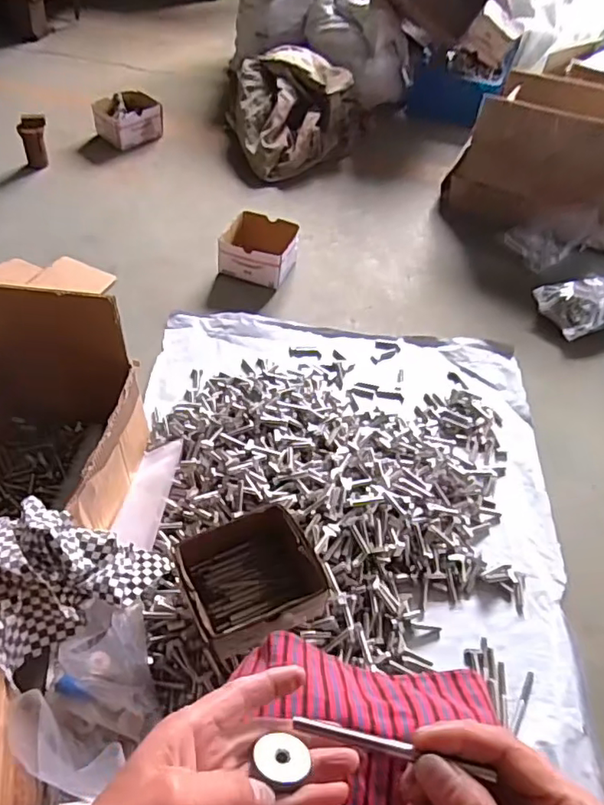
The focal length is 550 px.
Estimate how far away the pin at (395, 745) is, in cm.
26.2
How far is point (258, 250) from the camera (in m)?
1.214
